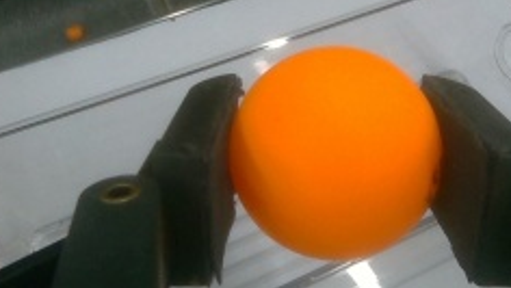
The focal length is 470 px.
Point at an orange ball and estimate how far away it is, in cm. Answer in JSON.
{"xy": [334, 152], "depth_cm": 7.5}
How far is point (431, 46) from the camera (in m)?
0.258
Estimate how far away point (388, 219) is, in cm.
7.8
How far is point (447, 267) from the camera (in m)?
0.213
